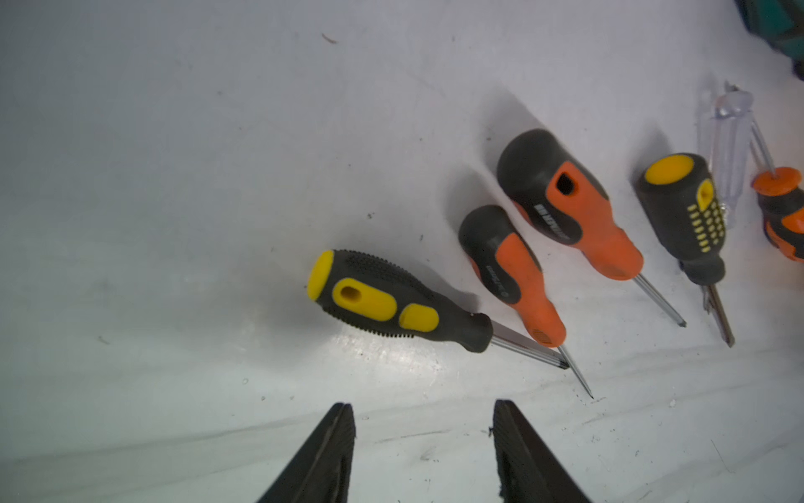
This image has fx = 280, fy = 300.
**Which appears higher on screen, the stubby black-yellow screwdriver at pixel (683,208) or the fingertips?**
The stubby black-yellow screwdriver at pixel (683,208).

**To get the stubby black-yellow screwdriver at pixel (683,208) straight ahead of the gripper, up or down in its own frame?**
Up.

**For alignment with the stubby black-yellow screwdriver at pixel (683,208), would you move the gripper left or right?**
Right.

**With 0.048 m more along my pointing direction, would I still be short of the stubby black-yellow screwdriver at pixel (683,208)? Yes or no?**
Yes.

